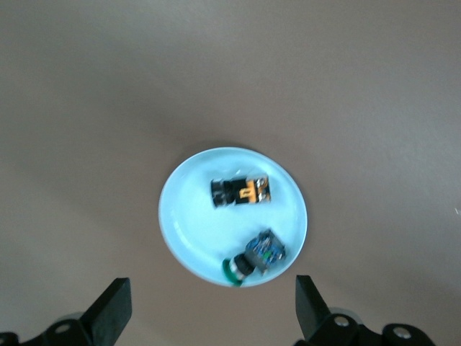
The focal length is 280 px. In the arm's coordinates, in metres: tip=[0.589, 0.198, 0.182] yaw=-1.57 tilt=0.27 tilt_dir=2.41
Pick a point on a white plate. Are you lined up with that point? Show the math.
White plate: pixel (204, 234)
Going straight down, the gripper lands at: (249, 192)
Gap right in the picture ≈ -0.065 m
Gap up in the picture ≈ -0.075 m
Picture right, in the arm's axes = (cos(yaw), sin(yaw)) = (cos(-1.57), sin(-1.57)) = (0.001, -1.000)
Picture up, in the arm's axes = (-sin(yaw), cos(yaw)) = (1.000, 0.001)
Move = gap right × picture right + gap up × picture up = -0.065 × (0.001, -1.000) + (-0.075) × (1.000, 0.001) = (-0.075, 0.065) m
Target = tip + move = (0.589, 0.198) + (-0.075, 0.065) = (0.514, 0.263) m
Length of the move = √((-0.075)² + 0.065²) = 0.099 m
Lined up (within 0.02 m)? 0.099 ≥ 0.02, so no
